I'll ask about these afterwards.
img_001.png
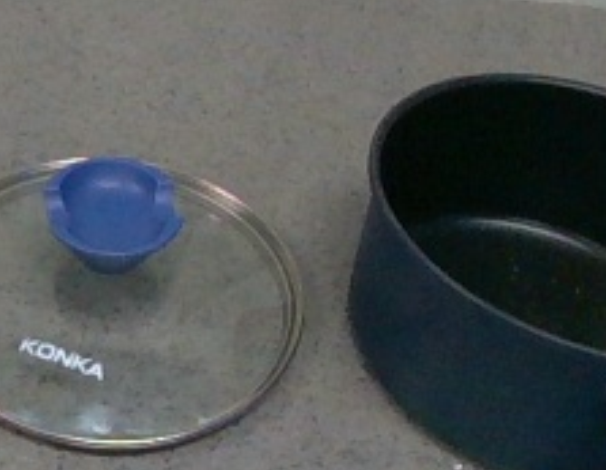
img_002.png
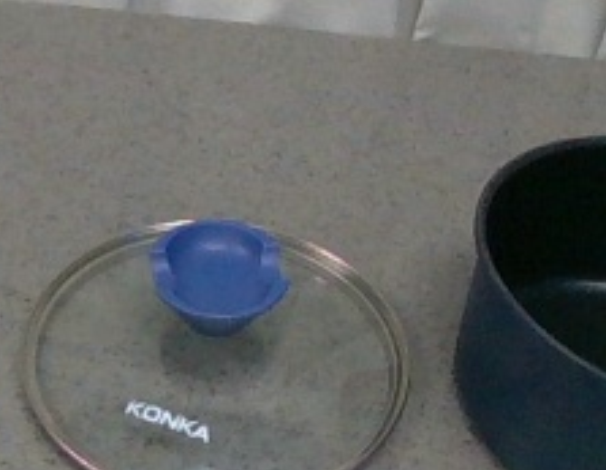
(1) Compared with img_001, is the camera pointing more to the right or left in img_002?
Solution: left
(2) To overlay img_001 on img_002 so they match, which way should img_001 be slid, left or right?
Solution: right
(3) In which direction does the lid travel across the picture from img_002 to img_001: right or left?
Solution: left
